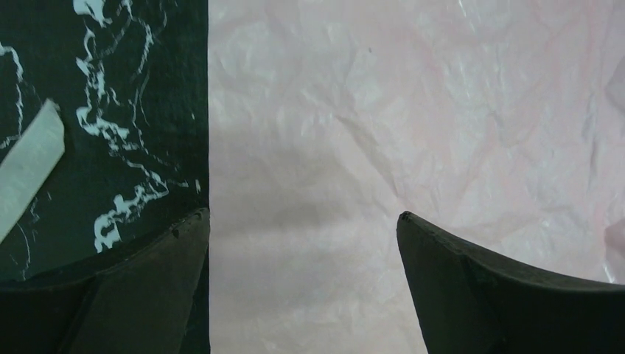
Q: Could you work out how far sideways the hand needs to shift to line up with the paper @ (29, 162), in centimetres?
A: left 16.7
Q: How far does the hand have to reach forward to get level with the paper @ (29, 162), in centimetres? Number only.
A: 4.9
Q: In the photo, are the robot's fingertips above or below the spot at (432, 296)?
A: above
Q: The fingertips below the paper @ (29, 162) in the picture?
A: yes
